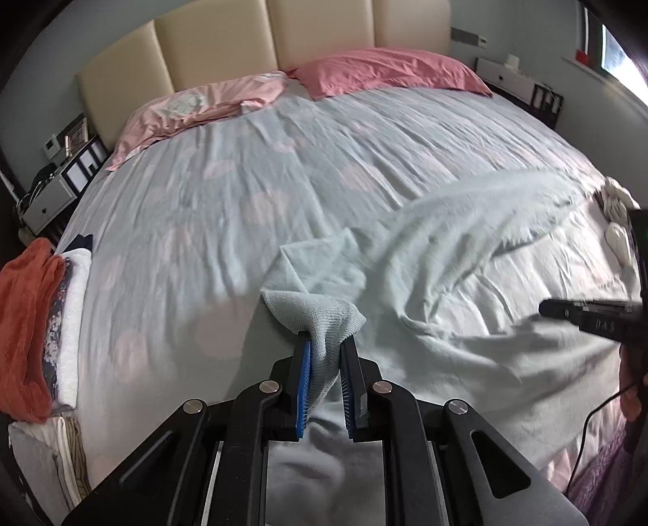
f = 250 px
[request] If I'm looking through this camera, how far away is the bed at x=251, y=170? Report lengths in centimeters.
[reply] 31.7 centimeters
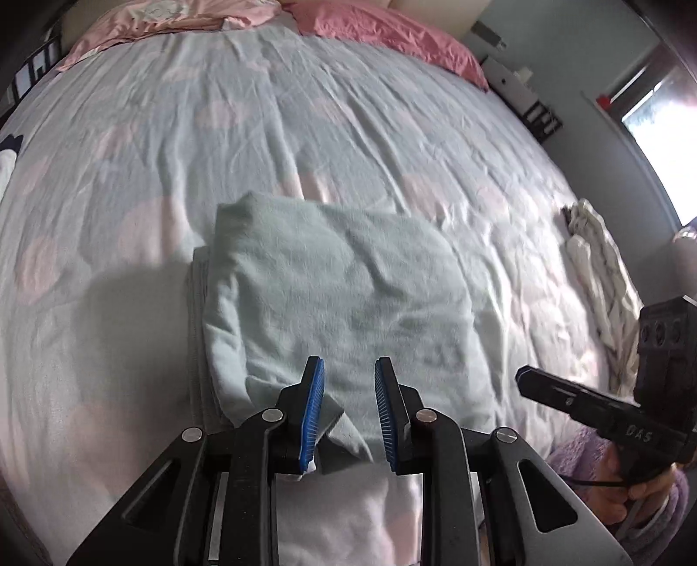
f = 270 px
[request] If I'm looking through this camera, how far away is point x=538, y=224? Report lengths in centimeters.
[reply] 41.3 centimeters
